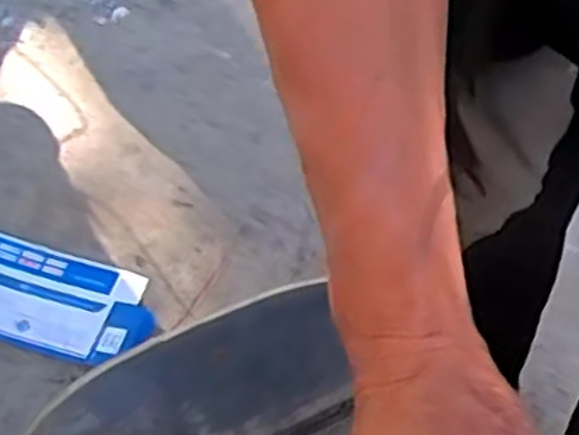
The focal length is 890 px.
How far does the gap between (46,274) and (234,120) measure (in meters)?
0.373

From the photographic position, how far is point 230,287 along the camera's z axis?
118.5 centimetres

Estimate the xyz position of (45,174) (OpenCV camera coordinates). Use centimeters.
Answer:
(-34.5, -6.1, 126.0)

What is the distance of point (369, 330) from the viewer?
12.74 inches

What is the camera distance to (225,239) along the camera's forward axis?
1227mm

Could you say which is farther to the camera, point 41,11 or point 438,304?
point 41,11

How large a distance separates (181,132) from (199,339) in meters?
0.833

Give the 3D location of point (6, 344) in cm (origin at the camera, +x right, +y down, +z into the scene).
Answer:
(-35.5, 16.0, 110.8)

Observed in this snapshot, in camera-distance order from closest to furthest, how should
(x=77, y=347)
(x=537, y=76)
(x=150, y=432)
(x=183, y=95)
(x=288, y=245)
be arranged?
(x=150, y=432), (x=537, y=76), (x=77, y=347), (x=288, y=245), (x=183, y=95)

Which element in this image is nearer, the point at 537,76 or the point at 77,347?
the point at 537,76

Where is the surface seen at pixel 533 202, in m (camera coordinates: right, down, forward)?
(0.190, -0.012, 0.698)

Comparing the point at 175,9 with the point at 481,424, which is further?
the point at 175,9

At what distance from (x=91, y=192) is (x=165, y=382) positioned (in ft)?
2.590

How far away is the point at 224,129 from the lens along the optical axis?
134.0cm

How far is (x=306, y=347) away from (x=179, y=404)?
83 millimetres

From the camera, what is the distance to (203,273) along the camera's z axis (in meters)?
1.196

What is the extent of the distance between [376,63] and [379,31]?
12 mm

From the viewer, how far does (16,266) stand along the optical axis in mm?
1152

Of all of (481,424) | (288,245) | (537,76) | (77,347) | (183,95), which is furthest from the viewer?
(183,95)

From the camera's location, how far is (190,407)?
0.504 metres

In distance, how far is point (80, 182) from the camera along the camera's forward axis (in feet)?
4.148

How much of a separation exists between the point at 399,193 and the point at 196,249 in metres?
0.914

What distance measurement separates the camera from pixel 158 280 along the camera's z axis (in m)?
1.179
